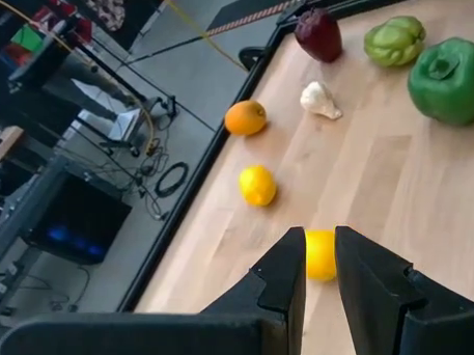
With a dark bar growing down from the image's top, would the garlic near column 316, row 100 stay uncovered longer than the yellow lemon near column 256, row 179? no
If the image is revealed gradually from the bottom up, which of the garlic near column 316, row 100 or the red pepper near column 316, row 29 appears first? the garlic
Sorting by position in the frame with the highest in the image listed first, which of the red pepper near column 316, row 29 or the yellow lemon near column 256, row 179 comes first? the red pepper
If this image were split down the middle into two tiles, which tile would lack the red pepper near column 316, row 29, right or left? left
